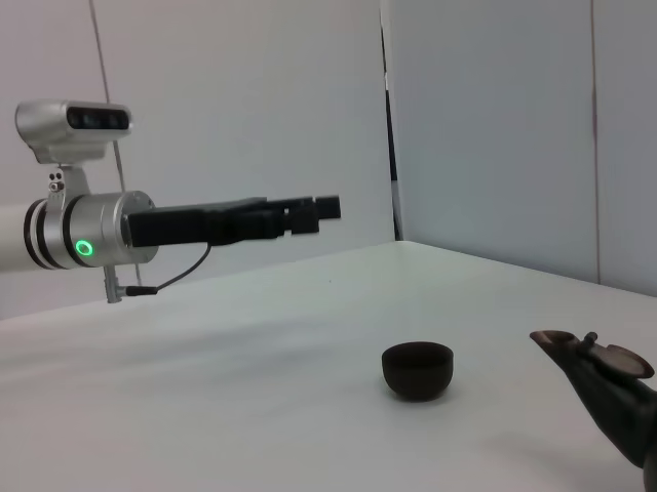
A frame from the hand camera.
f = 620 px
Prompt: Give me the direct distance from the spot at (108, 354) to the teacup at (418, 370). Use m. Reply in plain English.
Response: About 0.325 m apart.

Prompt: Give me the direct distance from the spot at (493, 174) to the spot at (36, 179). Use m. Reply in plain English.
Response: About 0.551 m apart.

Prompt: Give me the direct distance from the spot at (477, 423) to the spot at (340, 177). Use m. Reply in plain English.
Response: About 0.568 m apart.

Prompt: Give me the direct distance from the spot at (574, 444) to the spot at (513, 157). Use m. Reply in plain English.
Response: About 0.438 m apart.

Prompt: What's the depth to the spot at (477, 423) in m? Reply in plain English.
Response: The depth is 0.405 m.

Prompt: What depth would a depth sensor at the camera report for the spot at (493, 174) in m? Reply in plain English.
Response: Estimated at 0.777 m.

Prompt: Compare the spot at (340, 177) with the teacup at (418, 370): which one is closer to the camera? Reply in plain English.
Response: The teacup at (418, 370) is nearer.

